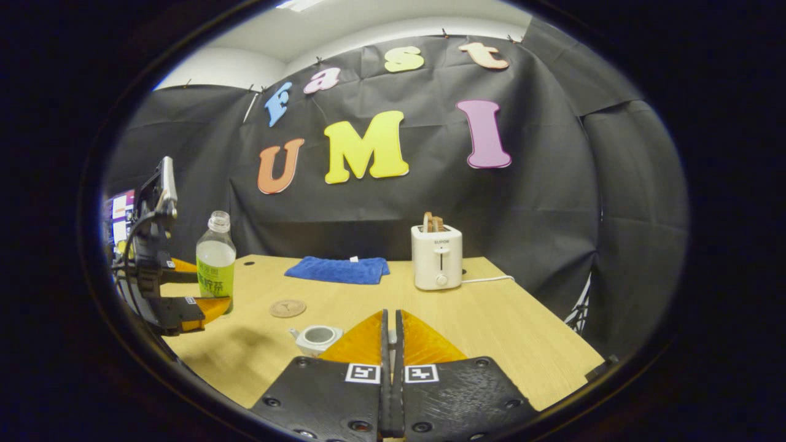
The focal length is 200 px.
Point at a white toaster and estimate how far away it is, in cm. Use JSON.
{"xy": [438, 252], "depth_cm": 44.2}
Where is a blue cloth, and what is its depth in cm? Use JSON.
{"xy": [334, 271], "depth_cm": 60.6}
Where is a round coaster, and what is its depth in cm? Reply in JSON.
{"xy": [287, 307], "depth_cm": 36.1}
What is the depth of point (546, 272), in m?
0.53
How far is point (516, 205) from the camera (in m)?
0.57
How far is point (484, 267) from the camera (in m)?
0.58
